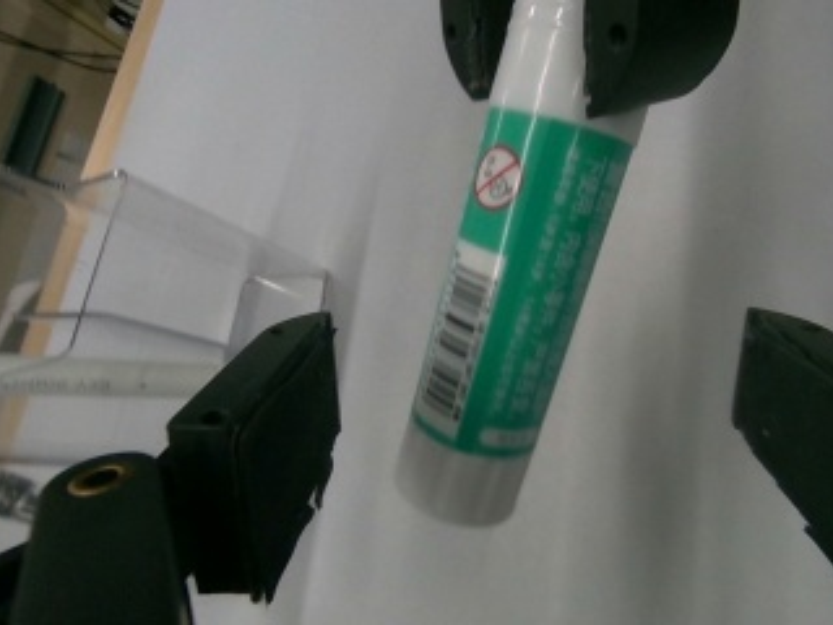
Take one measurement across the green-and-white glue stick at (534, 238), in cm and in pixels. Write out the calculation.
True size ~ 8.0 cm
Endpoints: (462, 521), (583, 47)
Size in pixels = sqrt((583 - 462)**2 + (521 - 47)**2) = 489 px
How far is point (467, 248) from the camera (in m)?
0.09
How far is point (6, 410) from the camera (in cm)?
13.9
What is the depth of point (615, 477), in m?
0.15
